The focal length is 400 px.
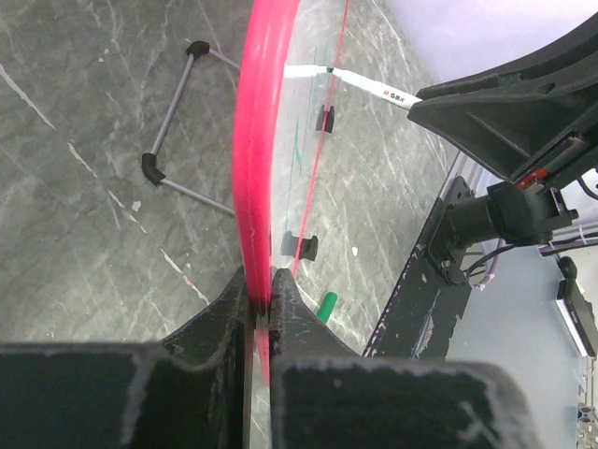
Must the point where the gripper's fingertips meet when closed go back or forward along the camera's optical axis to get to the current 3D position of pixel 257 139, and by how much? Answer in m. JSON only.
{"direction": "back", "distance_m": 0.072}

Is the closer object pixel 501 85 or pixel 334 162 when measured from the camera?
pixel 501 85

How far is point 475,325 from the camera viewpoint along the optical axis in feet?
1.911

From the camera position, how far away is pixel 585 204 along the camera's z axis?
0.495 metres

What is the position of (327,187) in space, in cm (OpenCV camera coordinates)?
(3.1, -4.1, 45.3)

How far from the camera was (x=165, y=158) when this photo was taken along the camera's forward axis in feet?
1.074

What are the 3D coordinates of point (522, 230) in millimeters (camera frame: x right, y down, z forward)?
(275, 8, 503)

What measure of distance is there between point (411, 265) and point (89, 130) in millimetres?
394

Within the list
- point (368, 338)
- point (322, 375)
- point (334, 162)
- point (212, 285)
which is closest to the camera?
point (322, 375)

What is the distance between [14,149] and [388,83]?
0.506 metres

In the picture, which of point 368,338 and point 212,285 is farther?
point 368,338

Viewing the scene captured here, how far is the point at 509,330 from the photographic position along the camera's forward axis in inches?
25.80

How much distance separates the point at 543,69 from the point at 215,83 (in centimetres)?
26.8

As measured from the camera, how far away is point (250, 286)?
10.8 centimetres

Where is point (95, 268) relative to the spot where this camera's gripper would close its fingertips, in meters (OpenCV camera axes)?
(-0.127, 0.012, 0.120)

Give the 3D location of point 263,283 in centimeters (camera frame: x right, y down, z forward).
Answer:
(-0.9, 1.6, 10.7)

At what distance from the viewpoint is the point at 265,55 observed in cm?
7.2

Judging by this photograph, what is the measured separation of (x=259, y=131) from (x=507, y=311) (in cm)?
70.9

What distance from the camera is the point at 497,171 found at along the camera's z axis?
10.85 inches

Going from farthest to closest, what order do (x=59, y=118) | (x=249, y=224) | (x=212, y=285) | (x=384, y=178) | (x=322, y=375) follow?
1. (x=384, y=178)
2. (x=212, y=285)
3. (x=59, y=118)
4. (x=249, y=224)
5. (x=322, y=375)

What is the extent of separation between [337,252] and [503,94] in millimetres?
235

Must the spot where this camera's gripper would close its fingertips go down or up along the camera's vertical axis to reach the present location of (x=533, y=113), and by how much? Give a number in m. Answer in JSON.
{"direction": "up", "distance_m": 0.083}

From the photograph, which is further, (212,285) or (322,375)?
(212,285)

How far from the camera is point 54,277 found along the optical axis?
0.251m

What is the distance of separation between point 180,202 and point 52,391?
0.306 m

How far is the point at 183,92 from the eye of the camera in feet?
1.170

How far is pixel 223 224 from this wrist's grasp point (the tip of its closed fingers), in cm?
20.7
